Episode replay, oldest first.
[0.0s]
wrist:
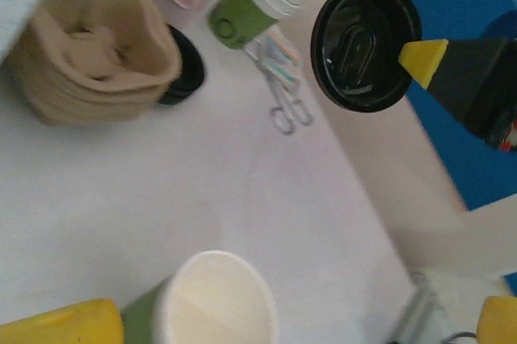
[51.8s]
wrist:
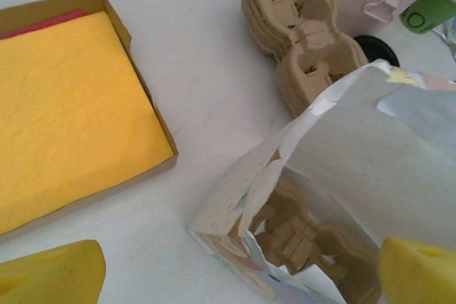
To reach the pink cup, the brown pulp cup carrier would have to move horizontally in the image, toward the right.
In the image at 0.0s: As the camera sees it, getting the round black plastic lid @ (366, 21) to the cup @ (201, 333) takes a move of 4.4 inches to the left, 8.3 inches down and 1.5 inches back.
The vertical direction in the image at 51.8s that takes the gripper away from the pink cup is down.
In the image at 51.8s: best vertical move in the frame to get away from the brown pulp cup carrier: down
